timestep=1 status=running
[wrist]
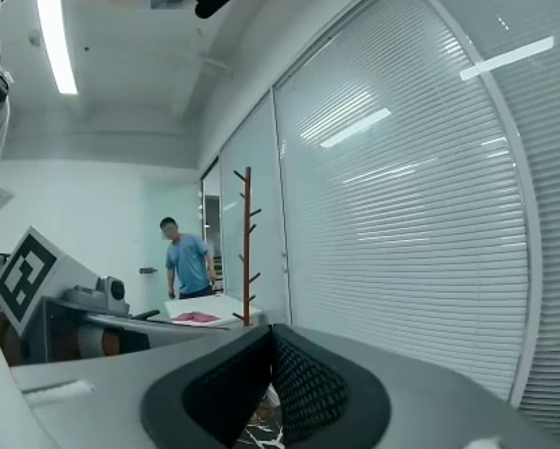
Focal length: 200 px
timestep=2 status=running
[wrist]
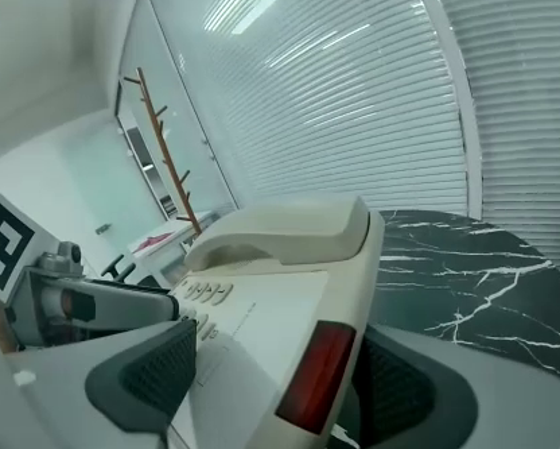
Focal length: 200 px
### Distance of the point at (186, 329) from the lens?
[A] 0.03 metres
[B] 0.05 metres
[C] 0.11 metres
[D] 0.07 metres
D

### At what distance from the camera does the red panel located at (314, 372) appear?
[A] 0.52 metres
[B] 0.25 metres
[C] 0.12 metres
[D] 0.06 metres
D

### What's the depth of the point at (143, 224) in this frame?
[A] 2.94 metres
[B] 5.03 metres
A

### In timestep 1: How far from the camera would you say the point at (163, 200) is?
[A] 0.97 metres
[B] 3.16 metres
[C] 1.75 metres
B

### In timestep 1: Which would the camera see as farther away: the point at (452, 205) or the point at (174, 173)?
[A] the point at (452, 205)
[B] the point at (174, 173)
B

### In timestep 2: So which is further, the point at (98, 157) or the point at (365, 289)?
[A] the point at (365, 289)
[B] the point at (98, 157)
B

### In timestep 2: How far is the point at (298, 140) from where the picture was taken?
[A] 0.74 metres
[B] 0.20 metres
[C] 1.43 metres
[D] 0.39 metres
A

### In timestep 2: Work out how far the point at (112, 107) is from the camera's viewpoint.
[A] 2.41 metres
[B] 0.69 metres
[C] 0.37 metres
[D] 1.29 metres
A

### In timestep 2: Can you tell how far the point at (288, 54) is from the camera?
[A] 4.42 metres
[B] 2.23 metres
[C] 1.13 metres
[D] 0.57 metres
D

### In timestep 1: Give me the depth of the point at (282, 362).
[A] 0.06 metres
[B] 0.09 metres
B

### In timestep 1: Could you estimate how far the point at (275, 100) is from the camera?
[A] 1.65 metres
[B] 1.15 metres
A

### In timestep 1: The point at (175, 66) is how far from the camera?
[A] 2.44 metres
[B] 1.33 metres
A

